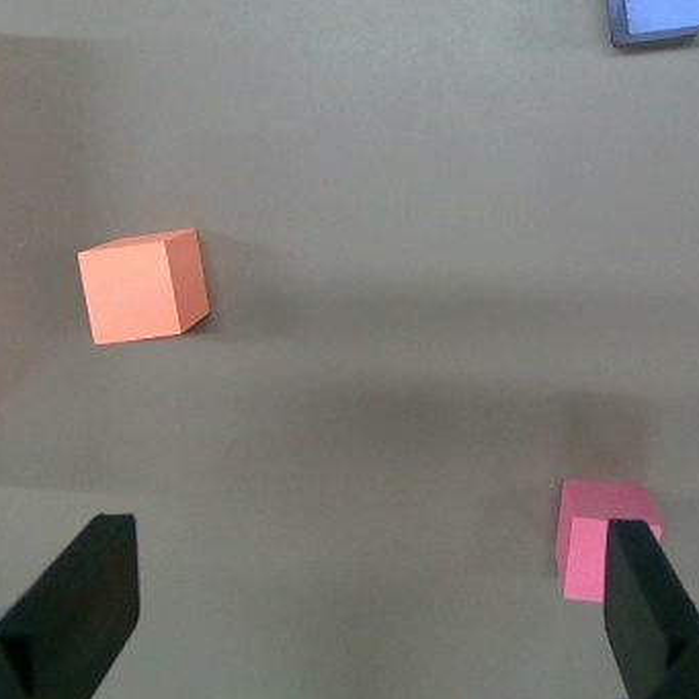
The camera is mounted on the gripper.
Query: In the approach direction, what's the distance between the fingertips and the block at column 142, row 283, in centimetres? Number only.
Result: 34.9
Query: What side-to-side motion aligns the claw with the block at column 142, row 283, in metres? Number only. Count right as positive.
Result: -0.172
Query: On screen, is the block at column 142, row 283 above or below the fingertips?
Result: above
